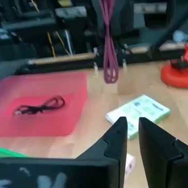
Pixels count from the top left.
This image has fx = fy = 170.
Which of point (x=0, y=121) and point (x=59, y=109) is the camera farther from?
Point (x=59, y=109)
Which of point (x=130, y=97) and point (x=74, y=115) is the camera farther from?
Point (x=130, y=97)
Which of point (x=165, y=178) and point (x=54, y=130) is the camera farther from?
Point (x=54, y=130)
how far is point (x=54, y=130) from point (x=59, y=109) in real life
9.7 centimeters
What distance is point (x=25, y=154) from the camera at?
34.8 centimeters
